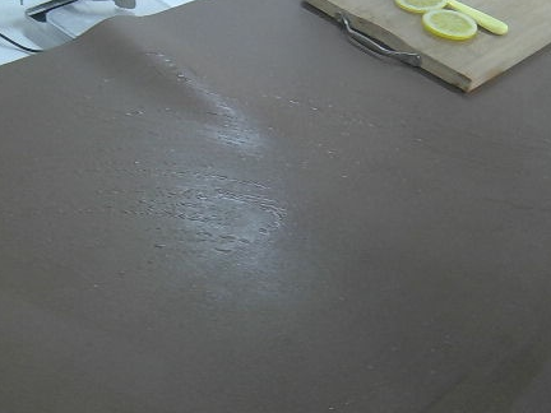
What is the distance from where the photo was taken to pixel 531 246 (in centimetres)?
45.2

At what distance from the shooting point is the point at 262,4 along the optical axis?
687 millimetres

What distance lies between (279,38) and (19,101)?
10.57 inches

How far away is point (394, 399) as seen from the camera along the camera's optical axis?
35.4cm

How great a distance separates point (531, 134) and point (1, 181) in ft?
1.512

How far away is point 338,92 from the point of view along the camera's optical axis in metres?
0.576

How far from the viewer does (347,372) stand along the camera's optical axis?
0.364 meters

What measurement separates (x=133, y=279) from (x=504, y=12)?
0.536 meters

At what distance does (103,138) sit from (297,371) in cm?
26.3

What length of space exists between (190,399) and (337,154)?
25.1 centimetres

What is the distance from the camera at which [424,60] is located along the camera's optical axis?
60.9cm

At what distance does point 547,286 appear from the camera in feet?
1.397

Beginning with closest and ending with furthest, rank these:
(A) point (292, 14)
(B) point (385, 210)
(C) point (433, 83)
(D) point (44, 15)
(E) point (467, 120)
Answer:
1. (B) point (385, 210)
2. (E) point (467, 120)
3. (C) point (433, 83)
4. (A) point (292, 14)
5. (D) point (44, 15)

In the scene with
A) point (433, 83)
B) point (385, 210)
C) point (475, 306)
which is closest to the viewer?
point (475, 306)

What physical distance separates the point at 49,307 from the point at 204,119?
0.222 metres

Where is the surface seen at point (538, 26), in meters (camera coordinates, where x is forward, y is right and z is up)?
(0.671, 0.296, 0.203)

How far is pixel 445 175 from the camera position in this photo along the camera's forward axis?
503 mm

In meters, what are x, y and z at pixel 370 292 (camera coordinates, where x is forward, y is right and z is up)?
(0.409, 0.066, -0.060)

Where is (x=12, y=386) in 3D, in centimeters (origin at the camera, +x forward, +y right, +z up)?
(34.0, -15.2, -10.4)

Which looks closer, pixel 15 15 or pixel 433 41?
pixel 433 41

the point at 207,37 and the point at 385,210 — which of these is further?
the point at 207,37

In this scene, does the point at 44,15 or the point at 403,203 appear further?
the point at 44,15

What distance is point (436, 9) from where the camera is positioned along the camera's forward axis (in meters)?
0.656
